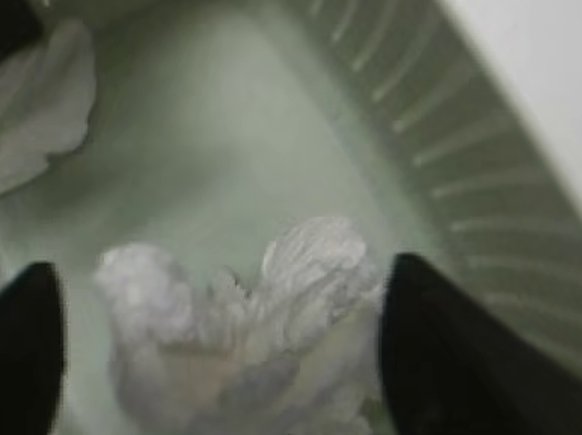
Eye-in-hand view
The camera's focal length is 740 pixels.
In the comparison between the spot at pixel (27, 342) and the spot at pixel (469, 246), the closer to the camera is the spot at pixel (27, 342).
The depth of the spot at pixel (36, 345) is 11 centimetres.
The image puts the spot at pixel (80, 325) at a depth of 20 centimetres.
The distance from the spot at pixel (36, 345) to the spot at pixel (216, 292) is 9 centimetres.
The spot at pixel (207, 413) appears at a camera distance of 19 centimetres.
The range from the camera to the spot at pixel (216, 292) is 20 centimetres.
